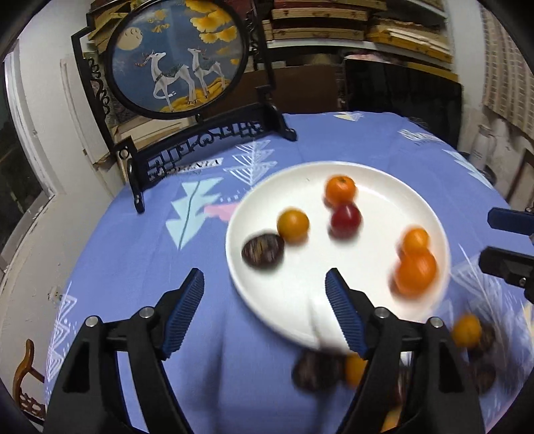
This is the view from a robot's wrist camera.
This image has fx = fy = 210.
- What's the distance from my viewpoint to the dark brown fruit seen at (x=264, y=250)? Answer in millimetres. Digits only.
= 202
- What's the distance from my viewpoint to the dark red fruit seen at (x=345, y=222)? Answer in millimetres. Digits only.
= 205
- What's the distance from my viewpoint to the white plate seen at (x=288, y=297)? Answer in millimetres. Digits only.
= 184
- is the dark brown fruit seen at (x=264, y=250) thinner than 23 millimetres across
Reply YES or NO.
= NO.
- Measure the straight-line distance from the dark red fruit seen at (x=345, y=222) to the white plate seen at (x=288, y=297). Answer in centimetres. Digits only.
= 9.8
